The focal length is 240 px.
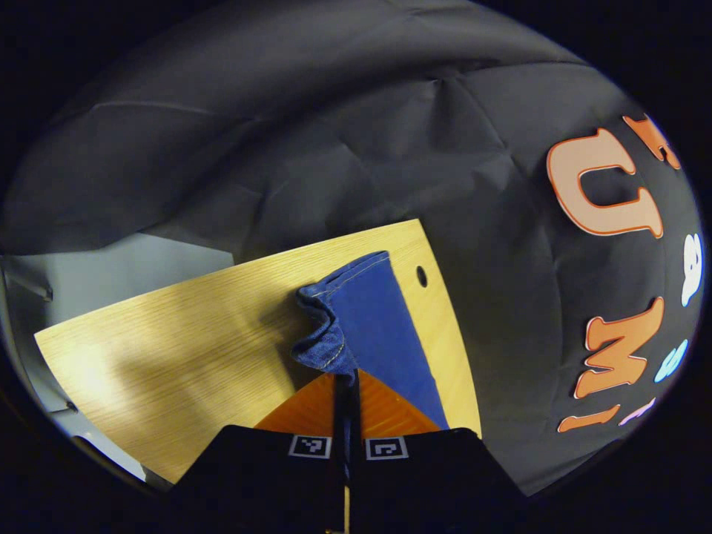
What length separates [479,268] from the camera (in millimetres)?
592

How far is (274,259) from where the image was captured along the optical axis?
26.2 centimetres

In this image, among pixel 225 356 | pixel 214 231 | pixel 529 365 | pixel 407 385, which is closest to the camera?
pixel 225 356

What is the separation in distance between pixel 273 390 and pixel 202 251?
962 millimetres

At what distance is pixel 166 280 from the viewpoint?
2.550 feet

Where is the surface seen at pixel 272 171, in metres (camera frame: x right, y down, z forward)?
(-0.254, -0.335, 0.646)

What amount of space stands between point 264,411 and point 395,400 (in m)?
0.168

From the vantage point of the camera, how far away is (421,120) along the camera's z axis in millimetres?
460

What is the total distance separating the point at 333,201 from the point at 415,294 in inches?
16.17

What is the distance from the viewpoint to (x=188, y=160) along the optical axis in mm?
396

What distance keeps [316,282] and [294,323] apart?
0.222 ft

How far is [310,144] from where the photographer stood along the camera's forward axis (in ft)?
1.869

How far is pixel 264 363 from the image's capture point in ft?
0.688

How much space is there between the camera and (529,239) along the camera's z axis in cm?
47.1

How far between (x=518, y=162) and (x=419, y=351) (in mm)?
556

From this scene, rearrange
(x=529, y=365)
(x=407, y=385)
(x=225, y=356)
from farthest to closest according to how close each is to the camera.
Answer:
(x=529, y=365), (x=407, y=385), (x=225, y=356)

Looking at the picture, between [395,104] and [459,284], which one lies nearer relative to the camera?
[395,104]

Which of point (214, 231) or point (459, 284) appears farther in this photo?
point (214, 231)

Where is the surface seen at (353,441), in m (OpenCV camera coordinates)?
(0.000, 0.074, 0.066)

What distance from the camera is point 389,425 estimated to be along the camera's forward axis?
7.8 cm

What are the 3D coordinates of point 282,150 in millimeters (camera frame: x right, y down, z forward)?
(-204, -373, 573)

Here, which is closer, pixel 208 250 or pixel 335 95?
pixel 335 95

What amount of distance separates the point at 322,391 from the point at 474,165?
61.2 cm
